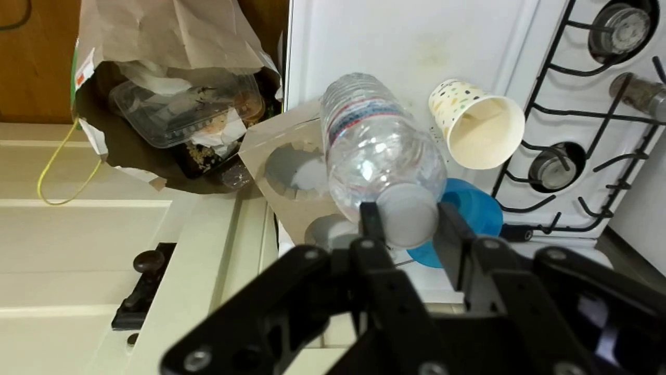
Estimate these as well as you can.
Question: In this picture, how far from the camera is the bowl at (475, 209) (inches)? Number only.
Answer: 18.9

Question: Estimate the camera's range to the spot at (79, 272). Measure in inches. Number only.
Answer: 31.5

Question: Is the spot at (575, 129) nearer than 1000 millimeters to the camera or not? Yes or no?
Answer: Yes

